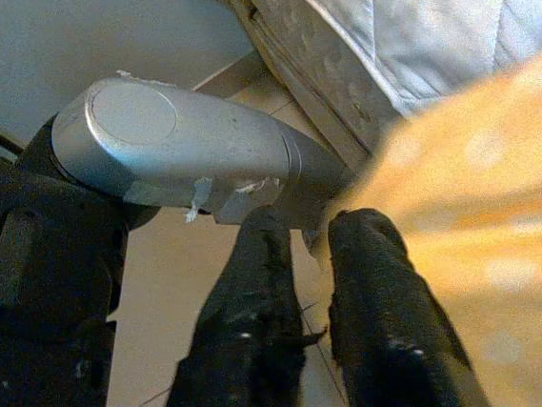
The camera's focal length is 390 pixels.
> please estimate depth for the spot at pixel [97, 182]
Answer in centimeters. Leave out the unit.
23.4
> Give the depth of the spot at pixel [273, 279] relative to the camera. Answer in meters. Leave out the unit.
0.071
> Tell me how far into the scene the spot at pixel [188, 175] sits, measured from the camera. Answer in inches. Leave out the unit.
9.9
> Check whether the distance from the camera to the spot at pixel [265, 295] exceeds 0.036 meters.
Yep
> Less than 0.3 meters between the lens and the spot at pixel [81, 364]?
Yep
